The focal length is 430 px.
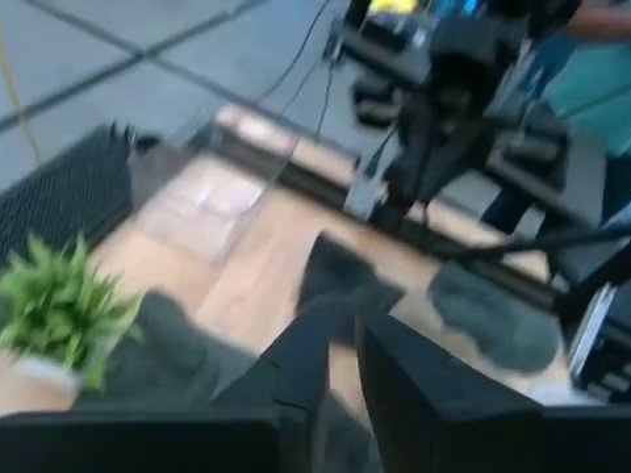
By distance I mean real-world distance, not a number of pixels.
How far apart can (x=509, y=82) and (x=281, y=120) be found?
7.684ft

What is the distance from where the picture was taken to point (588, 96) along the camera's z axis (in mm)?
1237

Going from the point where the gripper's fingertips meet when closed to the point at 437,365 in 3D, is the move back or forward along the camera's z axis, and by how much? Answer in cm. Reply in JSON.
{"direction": "back", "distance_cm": 3.9}

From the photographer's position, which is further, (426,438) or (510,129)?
(510,129)

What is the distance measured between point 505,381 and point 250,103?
7.731 ft

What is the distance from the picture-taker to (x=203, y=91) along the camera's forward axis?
2.520 m

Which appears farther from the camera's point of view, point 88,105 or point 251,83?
point 251,83

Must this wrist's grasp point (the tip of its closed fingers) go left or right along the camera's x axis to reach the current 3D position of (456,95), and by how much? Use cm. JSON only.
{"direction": "right", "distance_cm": 10.9}

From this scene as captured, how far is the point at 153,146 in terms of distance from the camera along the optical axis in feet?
1.820

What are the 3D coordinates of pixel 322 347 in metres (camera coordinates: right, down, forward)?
(0.001, 0.021, 0.081)

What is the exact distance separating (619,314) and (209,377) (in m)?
0.785

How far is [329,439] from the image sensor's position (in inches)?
17.86

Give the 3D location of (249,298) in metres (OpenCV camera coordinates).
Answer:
(-0.090, 0.084, 0.571)

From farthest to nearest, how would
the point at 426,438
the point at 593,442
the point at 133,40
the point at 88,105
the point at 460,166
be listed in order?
the point at 133,40, the point at 88,105, the point at 460,166, the point at 426,438, the point at 593,442

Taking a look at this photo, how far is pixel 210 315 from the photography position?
52.9 centimetres

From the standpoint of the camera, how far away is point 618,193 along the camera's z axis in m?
1.238

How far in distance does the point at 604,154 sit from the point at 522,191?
1.645 feet

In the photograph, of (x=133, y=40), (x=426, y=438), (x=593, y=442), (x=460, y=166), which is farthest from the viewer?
(x=133, y=40)

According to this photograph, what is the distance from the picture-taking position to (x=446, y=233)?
0.820m

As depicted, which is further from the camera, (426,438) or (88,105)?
(88,105)

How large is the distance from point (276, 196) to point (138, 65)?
2191 mm

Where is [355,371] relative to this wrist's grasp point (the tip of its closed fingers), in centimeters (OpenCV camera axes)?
(4.6, 15.4, 44.0)

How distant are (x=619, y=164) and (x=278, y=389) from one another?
5.043 feet

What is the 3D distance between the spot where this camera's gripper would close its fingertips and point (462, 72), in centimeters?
30.6

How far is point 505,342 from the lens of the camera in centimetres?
63.7

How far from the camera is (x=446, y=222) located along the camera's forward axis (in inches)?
33.81

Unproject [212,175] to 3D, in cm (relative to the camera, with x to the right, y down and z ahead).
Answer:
(-17.7, -10.4, 72.0)
